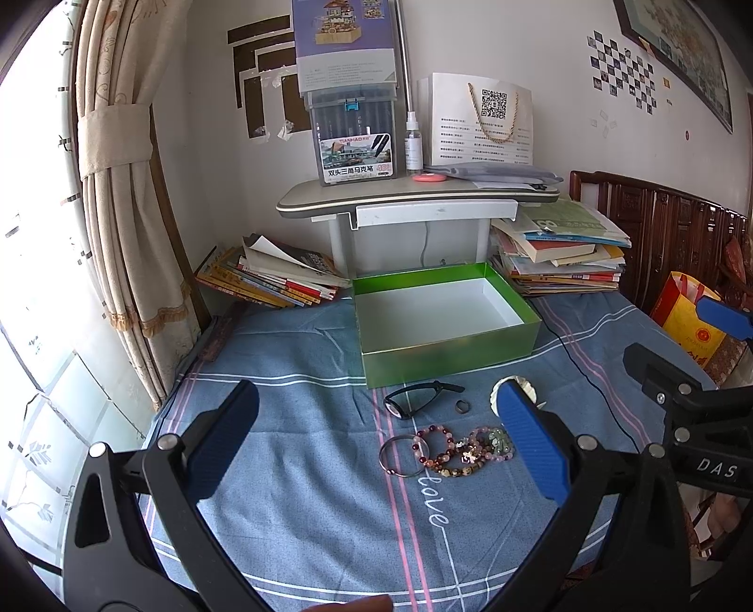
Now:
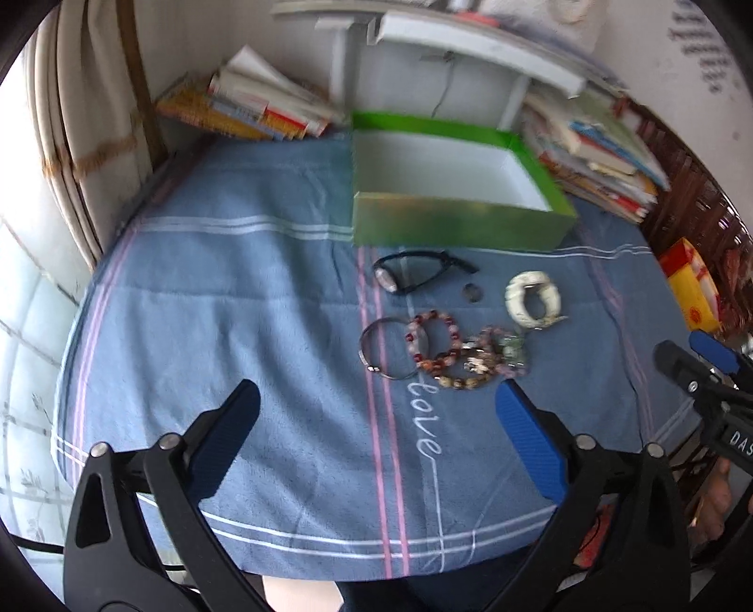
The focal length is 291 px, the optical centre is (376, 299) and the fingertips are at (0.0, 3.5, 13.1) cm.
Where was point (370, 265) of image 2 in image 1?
[382, 401]
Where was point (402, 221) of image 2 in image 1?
[401, 365]
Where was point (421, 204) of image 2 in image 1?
[414, 351]
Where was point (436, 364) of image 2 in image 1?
[436, 461]
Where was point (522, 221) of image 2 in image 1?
[498, 339]
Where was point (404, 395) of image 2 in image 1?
[415, 487]
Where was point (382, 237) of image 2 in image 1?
[389, 378]
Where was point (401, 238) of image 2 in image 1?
[403, 377]
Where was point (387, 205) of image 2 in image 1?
[387, 357]
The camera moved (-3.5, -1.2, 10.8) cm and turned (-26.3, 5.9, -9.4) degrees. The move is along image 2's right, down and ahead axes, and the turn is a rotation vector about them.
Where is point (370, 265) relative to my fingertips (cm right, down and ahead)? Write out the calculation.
Same point in image 1: (382, 401)
Lens distortion: small
Without the rotation = (382, 401) rotated by (26.3, -5.9, 9.4) degrees = (347, 261)
Parallax in x = 347 - 370 = -23 px
Pixels from centre = 347 - 376 = -29 px
Depth = (focal length · move right - pixels from centre · move ahead) / parallax = (291 · (-3.5) - (-29) · 10.8) / (-23) = (-1018.5 - (-313.2)) / (-23) = -705.3 / (-23) = 30.7 cm
Right of the camera = (x - centre x) · depth / focal length = (370 - 376) · 30.7 / 291 = -0.6 cm
Down from the camera = (y - centre y) · depth / focal length = (265 - 299) · 30.7 / 291 = -3.6 cm
Offset = (right, down, depth) - fingertips = (-0.6, -3.6, 30.7) - (0.0, 3.5, 13.1) = (-0.6, -7.1, 17.6) cm
Would the fingertips close on that exact spot? no
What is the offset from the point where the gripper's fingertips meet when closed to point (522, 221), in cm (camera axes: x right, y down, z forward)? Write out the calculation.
Same point in image 1: (498, 339)
Lens distortion: too large to triangulate
Depth by eye ≈ 29.0 cm
Right of the camera ≈ 16.5 cm
Down from the camera ≈ -8.8 cm
Offset = (right, down, depth) - fingertips = (16.5, -8.8, 29.0) - (0.0, 3.5, 13.1) = (16.5, -12.3, 15.9) cm
Would the fingertips close on that exact spot? no
